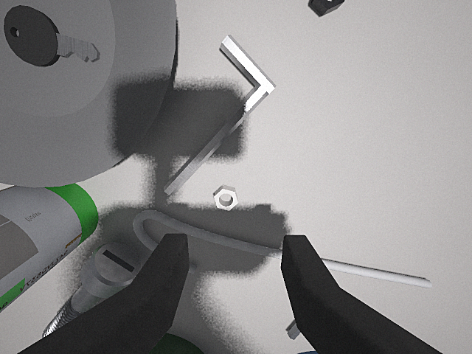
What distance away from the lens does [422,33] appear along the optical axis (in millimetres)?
97

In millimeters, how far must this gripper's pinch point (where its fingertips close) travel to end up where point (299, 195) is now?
59

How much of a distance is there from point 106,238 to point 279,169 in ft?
0.410

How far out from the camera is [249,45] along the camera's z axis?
0.100 metres

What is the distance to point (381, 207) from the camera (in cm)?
12.7

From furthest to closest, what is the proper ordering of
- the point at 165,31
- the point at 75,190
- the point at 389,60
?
1. the point at 75,190
2. the point at 389,60
3. the point at 165,31

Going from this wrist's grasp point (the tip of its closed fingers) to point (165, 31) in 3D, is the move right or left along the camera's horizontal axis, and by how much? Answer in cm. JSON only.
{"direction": "left", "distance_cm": 2.8}

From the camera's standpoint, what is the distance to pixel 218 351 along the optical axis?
0.568ft

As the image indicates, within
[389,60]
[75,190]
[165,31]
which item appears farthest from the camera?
[75,190]

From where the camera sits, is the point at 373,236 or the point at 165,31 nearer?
the point at 165,31

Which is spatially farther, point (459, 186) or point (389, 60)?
point (459, 186)

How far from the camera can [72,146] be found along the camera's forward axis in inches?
4.12

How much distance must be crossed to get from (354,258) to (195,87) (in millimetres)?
151

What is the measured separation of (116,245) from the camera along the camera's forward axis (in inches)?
5.16

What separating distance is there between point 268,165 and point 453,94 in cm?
10.3

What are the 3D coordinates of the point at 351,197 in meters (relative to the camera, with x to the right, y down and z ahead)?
(0.072, 0.013, 0.125)

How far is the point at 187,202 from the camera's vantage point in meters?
0.128

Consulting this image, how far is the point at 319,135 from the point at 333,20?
5.4 centimetres

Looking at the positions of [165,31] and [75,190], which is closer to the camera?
[165,31]

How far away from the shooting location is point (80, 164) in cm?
10.2

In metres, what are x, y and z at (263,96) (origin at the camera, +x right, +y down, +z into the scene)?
(0.014, -0.041, 0.103)

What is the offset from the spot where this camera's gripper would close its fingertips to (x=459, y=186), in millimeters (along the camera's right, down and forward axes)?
(135, -27, 34)

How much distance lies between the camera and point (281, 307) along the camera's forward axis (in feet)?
0.512

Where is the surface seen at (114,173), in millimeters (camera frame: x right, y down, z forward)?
(-74, -2, 123)

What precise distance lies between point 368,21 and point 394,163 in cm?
7.6

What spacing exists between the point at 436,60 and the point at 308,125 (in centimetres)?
6.8
